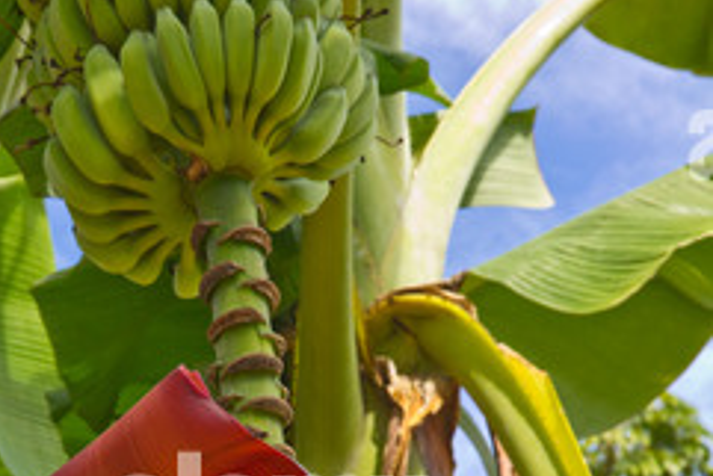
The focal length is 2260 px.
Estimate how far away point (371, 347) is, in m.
1.703
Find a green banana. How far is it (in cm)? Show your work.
Position in the image: (294, 81)
Edge pixels: (267, 137), (315, 28)
Apparent size = √((315 - 267)² + (137 - 28)²) = 119 px
Physical size ≈ 7.5 cm
Depth = focal length × physical size / apparent size = 2260 × 7.5 / 119 = 142.4 cm
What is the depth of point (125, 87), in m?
1.412
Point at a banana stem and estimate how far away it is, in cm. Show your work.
Position in the image: (241, 306)
Edge pixels: (220, 172), (267, 442)
Apparent size = √((267 - 220)² + (442 - 172)²) = 274 px
Physical size ≈ 16.4 cm
Depth = focal length × physical size / apparent size = 2260 × 16.4 / 274 = 135.3 cm
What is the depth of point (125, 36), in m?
1.456
